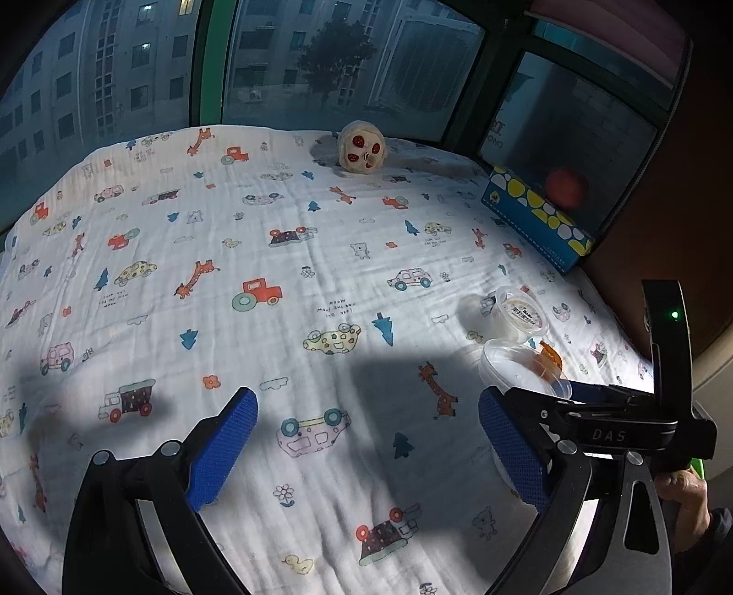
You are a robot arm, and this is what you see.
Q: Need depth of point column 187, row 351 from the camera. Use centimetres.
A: 18.4
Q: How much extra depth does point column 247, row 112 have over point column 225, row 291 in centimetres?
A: 13.1
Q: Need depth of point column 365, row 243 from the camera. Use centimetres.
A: 31.2
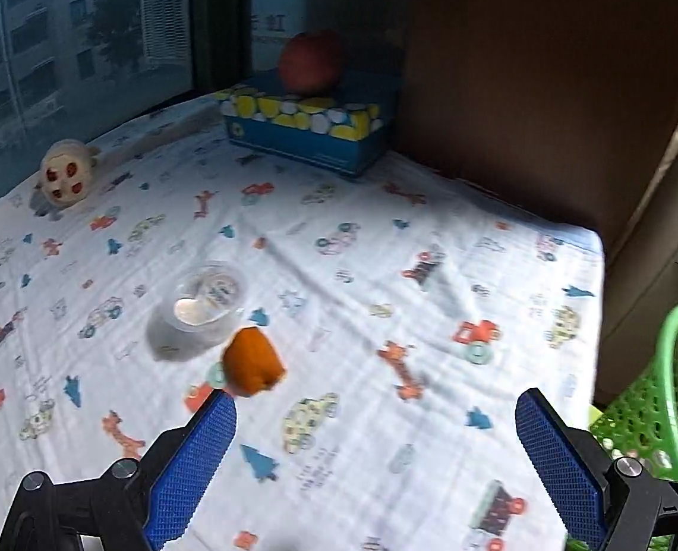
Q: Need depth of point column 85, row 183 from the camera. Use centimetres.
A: 40.4
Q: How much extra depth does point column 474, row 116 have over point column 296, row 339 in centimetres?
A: 8.9
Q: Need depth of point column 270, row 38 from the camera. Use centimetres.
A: 81.0
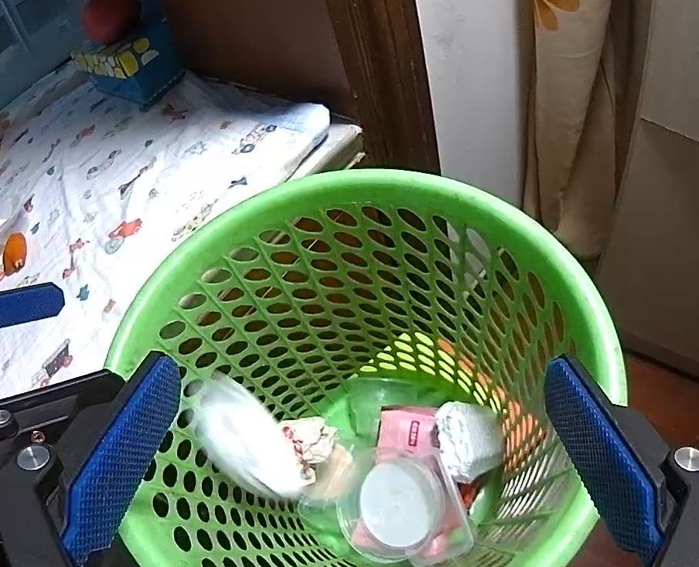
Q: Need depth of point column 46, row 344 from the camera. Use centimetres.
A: 34.6
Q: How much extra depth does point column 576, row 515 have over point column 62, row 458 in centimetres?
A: 8.4
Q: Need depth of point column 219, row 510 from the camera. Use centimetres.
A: 28.1
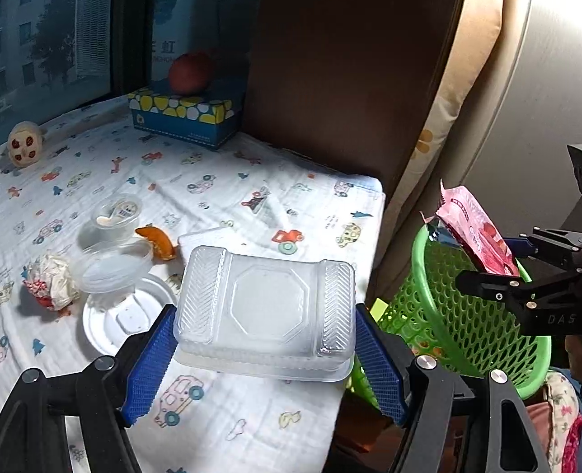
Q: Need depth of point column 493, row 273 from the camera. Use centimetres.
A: 16.0
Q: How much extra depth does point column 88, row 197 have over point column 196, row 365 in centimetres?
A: 21.2
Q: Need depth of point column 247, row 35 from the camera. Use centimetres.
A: 81.3
